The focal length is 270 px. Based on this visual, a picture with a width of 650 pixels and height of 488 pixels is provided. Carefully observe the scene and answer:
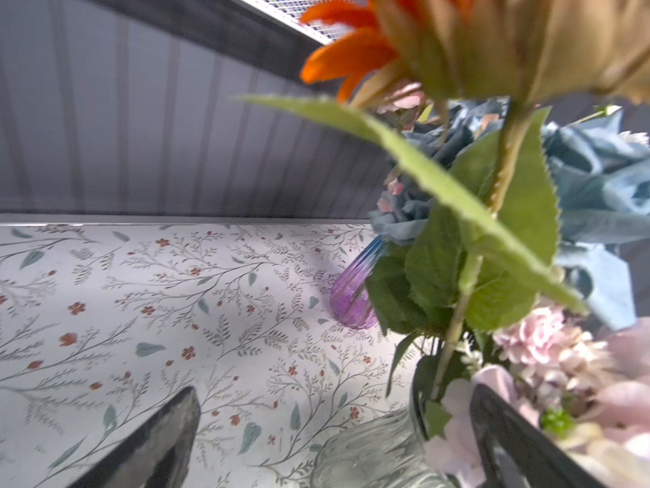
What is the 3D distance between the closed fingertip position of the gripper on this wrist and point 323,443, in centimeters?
32.3

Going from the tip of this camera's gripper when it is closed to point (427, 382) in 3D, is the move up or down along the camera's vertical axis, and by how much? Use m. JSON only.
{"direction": "down", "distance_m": 0.036}

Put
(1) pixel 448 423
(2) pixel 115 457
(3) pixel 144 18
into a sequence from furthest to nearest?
(3) pixel 144 18
(1) pixel 448 423
(2) pixel 115 457

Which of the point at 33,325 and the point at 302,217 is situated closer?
the point at 33,325

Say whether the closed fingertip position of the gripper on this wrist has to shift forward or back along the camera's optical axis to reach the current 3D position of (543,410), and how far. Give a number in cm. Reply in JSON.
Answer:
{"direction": "forward", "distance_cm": 2.1}

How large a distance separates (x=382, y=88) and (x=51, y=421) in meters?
0.40

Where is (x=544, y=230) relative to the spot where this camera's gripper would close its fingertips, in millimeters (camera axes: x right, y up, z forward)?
(79, 56, 4)

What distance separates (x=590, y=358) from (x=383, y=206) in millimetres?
132

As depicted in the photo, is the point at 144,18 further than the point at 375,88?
Yes

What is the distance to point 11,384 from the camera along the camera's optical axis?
0.917 feet

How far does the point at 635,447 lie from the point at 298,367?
1.204 ft

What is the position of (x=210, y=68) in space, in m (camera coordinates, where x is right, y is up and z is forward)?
(-0.169, 0.242, 0.410)

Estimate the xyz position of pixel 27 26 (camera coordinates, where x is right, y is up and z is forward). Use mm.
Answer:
(-324, 222, 309)

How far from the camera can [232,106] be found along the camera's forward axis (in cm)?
46.0

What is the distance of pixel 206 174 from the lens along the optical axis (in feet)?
1.70

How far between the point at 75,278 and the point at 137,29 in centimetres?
31.0

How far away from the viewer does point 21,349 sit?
301mm

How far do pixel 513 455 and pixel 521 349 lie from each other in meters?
0.07

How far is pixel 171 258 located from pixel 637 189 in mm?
512

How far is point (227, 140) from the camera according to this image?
0.49 meters

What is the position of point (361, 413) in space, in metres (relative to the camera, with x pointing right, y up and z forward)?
(0.055, -0.234, 0.402)

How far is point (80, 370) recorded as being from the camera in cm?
30.8

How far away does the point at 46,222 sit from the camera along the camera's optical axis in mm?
413

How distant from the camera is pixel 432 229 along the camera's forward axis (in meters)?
0.14

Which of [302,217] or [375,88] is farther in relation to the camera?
[302,217]

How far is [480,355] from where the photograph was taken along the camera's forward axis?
14.1 centimetres

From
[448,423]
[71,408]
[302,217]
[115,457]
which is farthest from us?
[302,217]
